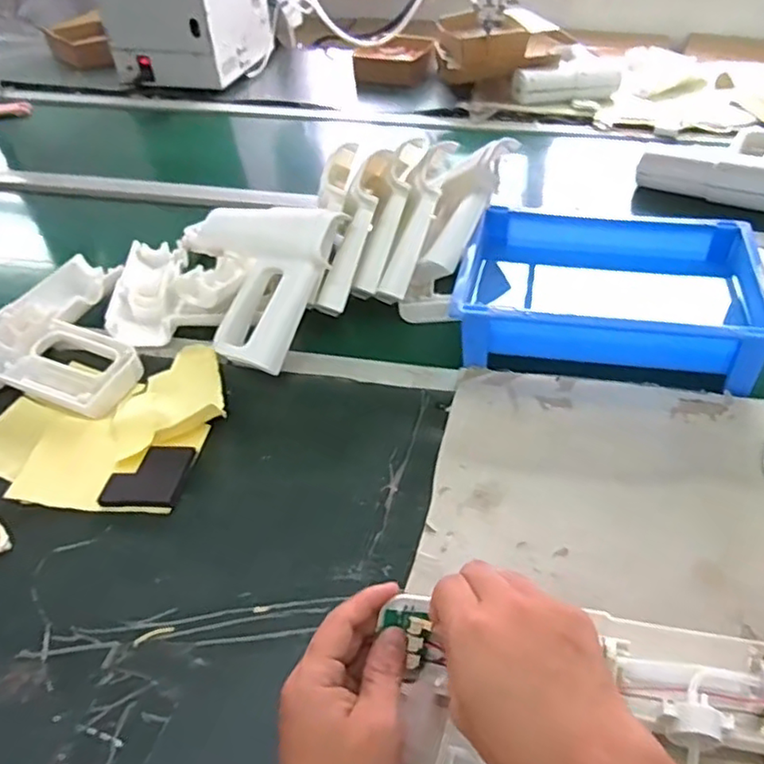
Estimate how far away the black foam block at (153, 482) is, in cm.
53.6
